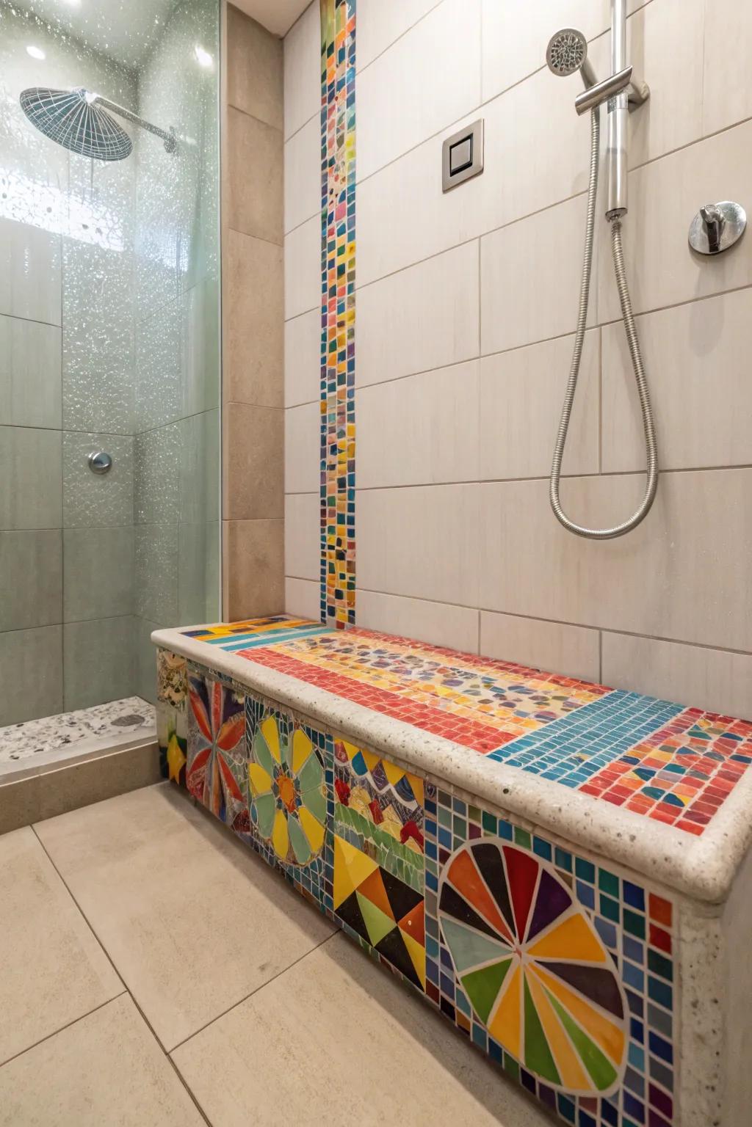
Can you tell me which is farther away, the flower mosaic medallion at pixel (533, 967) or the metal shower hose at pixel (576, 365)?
metal shower hose
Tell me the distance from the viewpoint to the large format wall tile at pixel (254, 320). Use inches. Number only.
63.9
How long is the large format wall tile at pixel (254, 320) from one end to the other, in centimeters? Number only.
41.8
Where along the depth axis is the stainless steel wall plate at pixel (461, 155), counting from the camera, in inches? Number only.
47.0
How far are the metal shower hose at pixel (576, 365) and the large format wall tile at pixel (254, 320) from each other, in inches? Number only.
36.7
